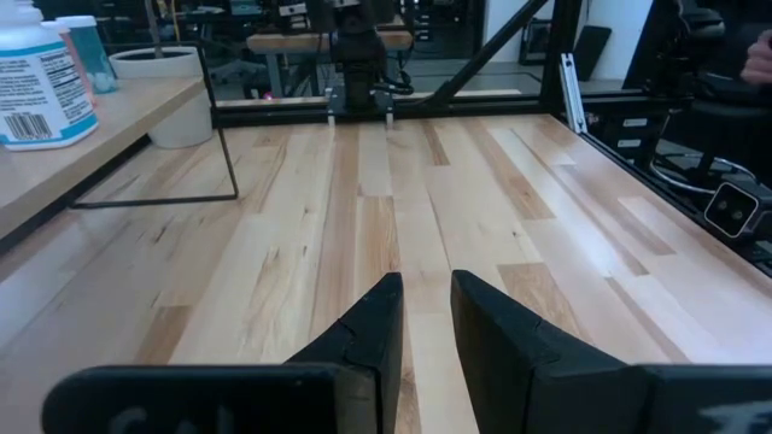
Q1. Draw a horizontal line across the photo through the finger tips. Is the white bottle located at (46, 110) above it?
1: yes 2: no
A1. 1

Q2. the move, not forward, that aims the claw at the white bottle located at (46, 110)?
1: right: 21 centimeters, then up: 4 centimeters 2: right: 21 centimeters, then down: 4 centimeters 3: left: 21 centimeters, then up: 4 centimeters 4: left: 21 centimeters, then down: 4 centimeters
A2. 3

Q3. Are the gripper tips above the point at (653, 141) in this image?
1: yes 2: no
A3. 2

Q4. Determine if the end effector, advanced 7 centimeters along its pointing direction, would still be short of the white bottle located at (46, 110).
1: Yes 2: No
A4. 1

